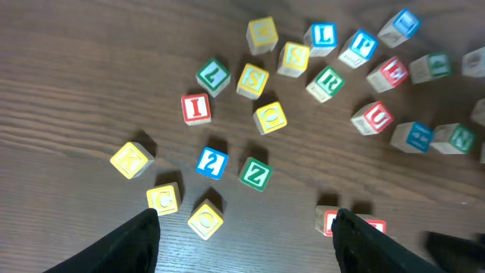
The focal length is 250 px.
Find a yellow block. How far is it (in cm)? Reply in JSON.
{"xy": [162, 196], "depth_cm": 27.0}
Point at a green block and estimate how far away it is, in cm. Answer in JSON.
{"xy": [255, 174], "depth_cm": 28.1}
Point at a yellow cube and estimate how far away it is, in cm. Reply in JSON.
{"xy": [206, 221], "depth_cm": 27.4}
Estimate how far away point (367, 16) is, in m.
0.342
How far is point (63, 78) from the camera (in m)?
0.297
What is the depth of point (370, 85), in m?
0.335
